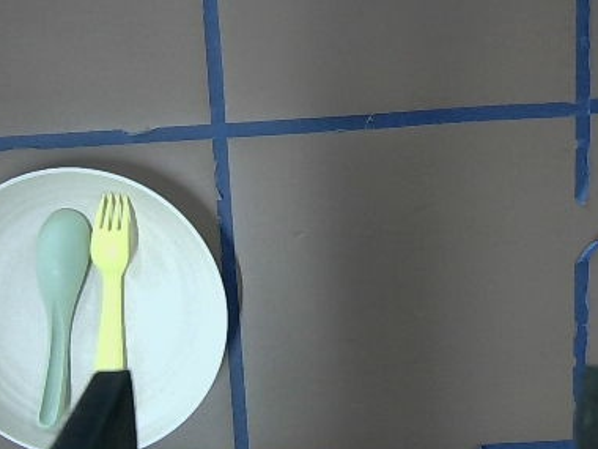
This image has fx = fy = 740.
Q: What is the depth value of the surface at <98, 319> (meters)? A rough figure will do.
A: 0.50 meters
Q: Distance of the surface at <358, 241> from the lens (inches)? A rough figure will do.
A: 19 inches
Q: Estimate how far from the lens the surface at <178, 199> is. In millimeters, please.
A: 488 millimeters
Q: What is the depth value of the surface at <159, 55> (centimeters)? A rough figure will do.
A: 47 centimeters
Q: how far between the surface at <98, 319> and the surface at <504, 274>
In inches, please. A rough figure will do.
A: 11 inches
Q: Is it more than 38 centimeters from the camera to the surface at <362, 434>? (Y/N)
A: Y
